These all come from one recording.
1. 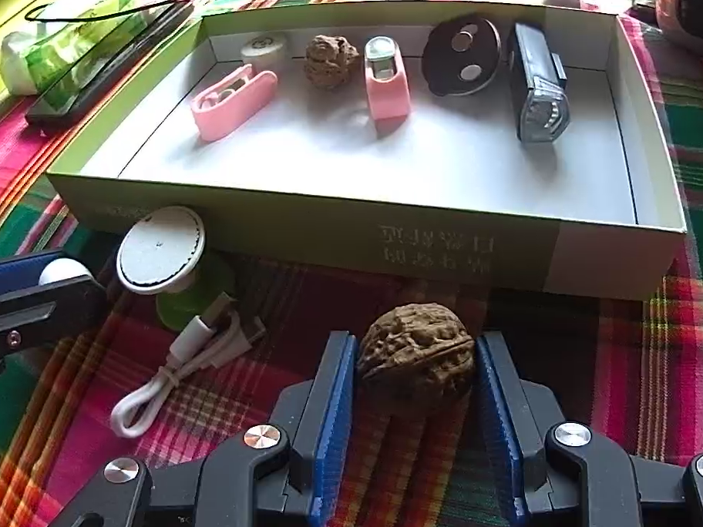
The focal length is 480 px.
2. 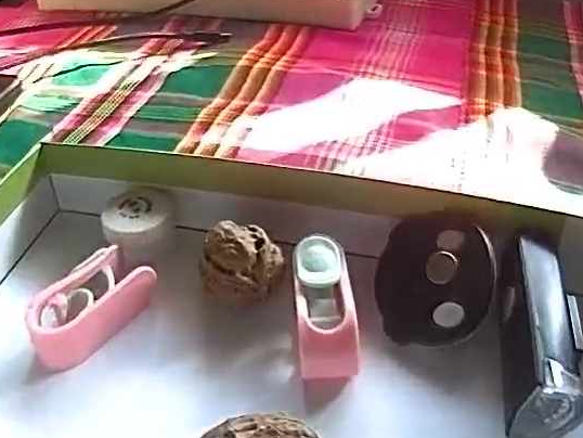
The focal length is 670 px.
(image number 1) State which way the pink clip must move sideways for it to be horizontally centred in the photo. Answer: Right
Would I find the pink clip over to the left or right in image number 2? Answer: Left
